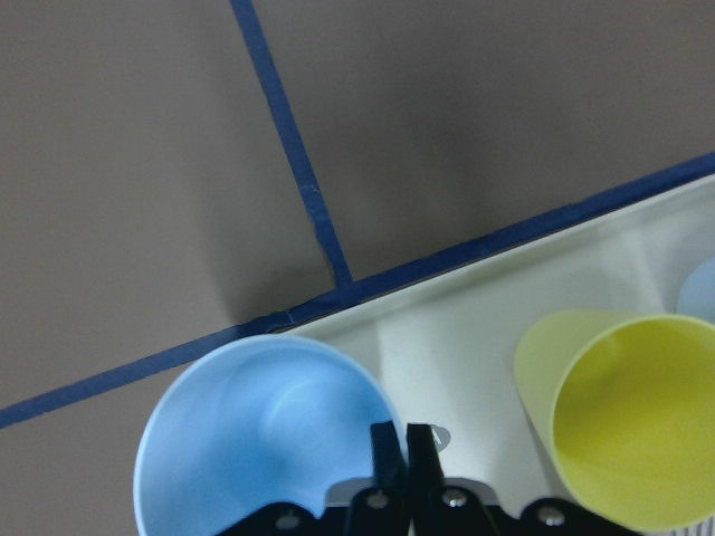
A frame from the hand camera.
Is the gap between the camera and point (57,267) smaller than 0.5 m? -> yes
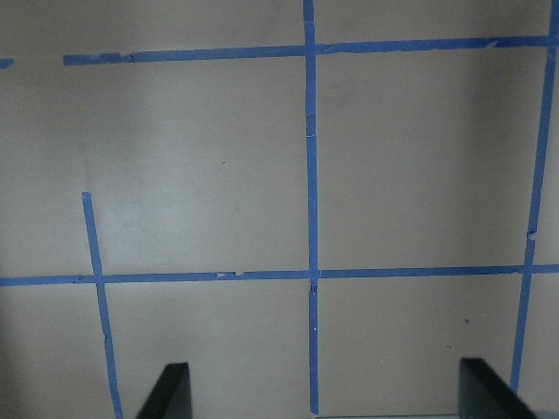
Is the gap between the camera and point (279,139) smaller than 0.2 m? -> no
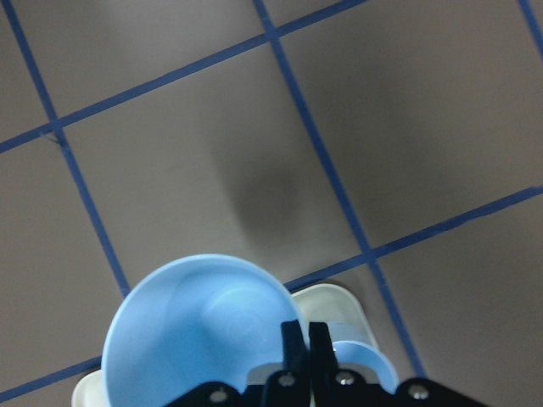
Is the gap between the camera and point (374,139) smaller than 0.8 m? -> yes
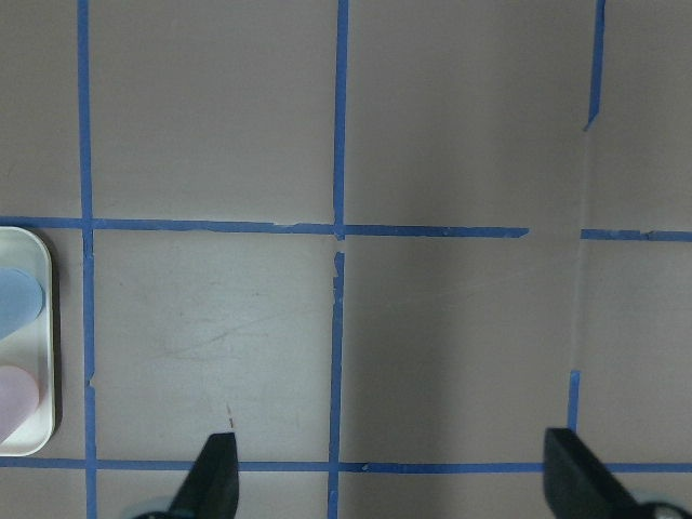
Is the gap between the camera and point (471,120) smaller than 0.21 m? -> no
